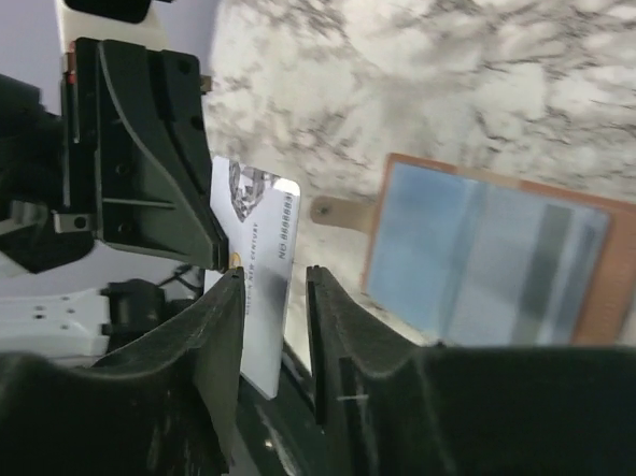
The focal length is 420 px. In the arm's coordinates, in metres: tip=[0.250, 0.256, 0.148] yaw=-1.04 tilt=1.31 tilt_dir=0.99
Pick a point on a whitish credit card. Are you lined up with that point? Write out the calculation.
Whitish credit card: at (254, 202)
Going straight down, the gripper lands at: (278, 276)
Gap right in the picture: about -0.006 m
Gap up in the picture: about 0.027 m
Picture right, in the arm's axes = (cos(yaw), sin(yaw)) = (cos(-1.04), sin(-1.04)) = (0.506, -0.862)
Picture up, in the arm's axes = (-sin(yaw), cos(yaw)) = (0.862, 0.506)
Move = gap right * picture right + gap up * picture up = -0.006 * (0.506, -0.862) + 0.027 * (0.862, 0.506) = (0.020, 0.019) m
Goal = tip + move = (0.250, 0.256) + (0.020, 0.019) = (0.270, 0.275) m
Distance to move = sqrt(0.020^2 + 0.019^2) = 0.028 m
Lined up (within 0.02 m)? 0.028 >= 0.02, so no
